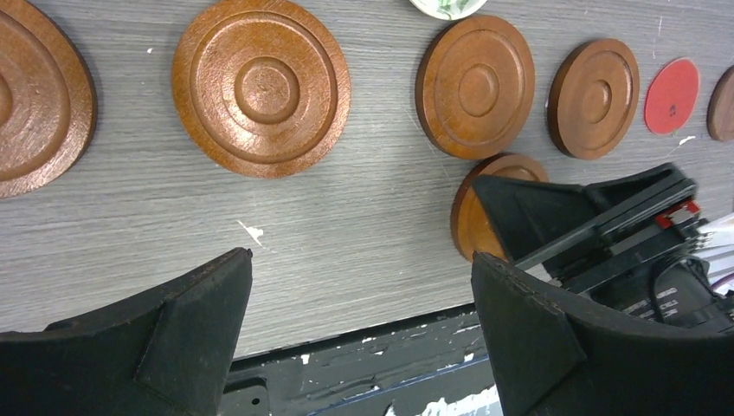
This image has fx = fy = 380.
How much left-right adjustment before the fingers are lined up with the thin red coaster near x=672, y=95?
A: right by 33.7 centimetres
B: left by 33.7 centimetres
Answer: A: right by 33.7 centimetres
Is the thin red coaster still farther away than 10 centimetres along the line the tool tip is pointing?
A: Yes
B: No
Answer: A: Yes
